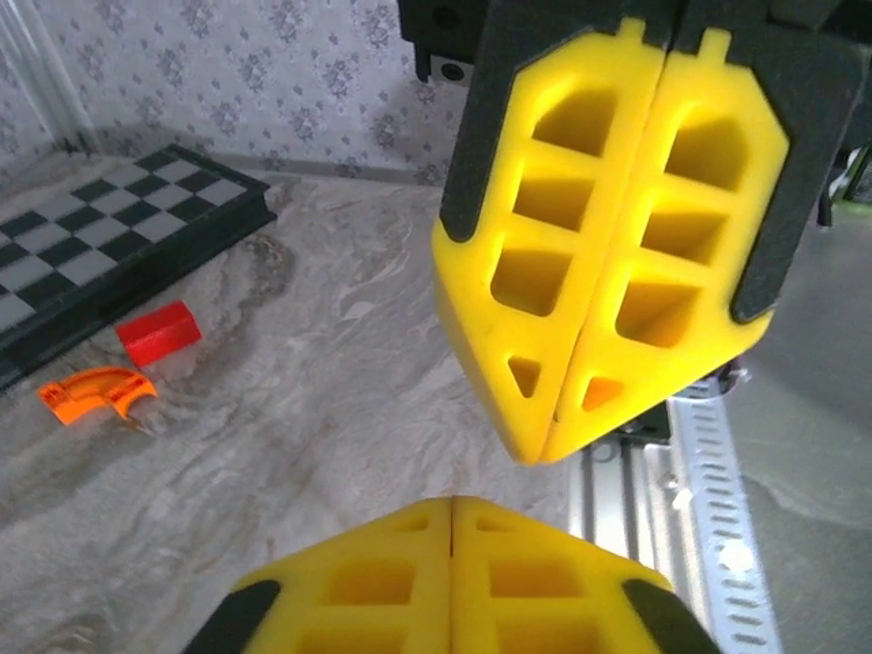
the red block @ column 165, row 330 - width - 38 millimeters
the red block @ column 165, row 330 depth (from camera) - 463 millimeters
